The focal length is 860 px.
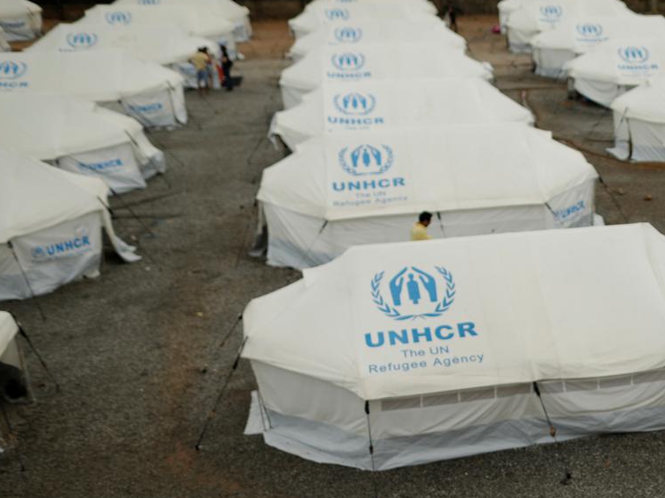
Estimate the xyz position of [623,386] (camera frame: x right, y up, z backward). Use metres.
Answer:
(3.74, -1.78, -10.80)

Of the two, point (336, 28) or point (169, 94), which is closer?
point (169, 94)

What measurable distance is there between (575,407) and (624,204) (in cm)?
960

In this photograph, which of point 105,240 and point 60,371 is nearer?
point 60,371

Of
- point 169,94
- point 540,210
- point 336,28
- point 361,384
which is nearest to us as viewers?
point 361,384

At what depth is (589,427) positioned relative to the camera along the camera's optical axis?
11.0 m

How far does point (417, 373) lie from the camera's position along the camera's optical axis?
10643 millimetres

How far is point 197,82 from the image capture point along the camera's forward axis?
1272 inches

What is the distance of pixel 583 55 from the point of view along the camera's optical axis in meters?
27.8

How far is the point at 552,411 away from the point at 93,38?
26.0 m

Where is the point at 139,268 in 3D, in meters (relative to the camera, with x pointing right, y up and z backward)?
(-3.76, -0.39, -17.33)

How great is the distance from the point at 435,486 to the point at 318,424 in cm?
174

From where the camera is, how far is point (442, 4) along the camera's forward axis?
46.1m

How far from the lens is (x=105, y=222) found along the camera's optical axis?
17232 millimetres

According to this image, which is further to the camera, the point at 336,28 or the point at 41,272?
the point at 336,28

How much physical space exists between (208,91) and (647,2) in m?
26.7

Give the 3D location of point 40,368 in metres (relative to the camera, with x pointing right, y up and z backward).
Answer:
(-4.49, -1.85, -13.74)

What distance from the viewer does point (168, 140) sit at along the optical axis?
2614cm

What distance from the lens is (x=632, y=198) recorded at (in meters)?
19.6

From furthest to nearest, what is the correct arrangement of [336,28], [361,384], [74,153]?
[336,28], [74,153], [361,384]

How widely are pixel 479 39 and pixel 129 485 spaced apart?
3440 cm

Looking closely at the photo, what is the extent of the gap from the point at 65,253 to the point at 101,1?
32.4 metres

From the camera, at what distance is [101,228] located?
17.3 meters
